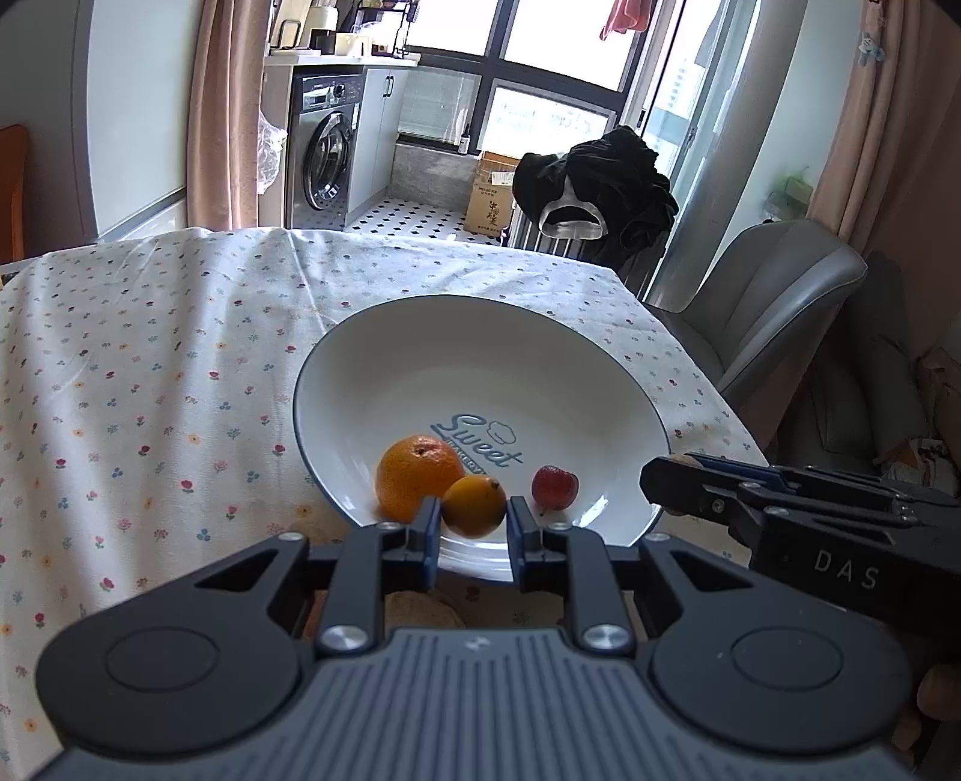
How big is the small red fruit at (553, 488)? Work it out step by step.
True span: about 2.2 cm
Edge pixels: (546, 508), (562, 469)
Span in pixels = sqrt((562 - 546)^2 + (508 - 469)^2) = 42 px
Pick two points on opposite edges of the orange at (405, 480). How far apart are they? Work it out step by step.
True span: about 4.1 cm
Edge pixels: (379, 502), (448, 445)
Span in pixels = sqrt((448 - 379)^2 + (502 - 445)^2) = 89 px
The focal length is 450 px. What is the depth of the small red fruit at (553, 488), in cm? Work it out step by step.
Depth = focal length * true span / span in pixels = 450 * 2.2 / 42 = 23.6 cm
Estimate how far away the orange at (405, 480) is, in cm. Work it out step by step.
Depth = focal length * true span / span in pixels = 450 * 4.1 / 89 = 20.7 cm
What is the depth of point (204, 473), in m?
0.20
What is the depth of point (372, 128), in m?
1.94
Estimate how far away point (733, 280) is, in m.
1.01
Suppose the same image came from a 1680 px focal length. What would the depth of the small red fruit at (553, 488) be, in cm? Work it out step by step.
Depth = focal length * true span / span in pixels = 1680 * 2.2 / 42 = 88.0 cm
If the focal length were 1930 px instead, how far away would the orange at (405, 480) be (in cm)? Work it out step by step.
Depth = focal length * true span / span in pixels = 1930 * 4.1 / 89 = 88.9 cm
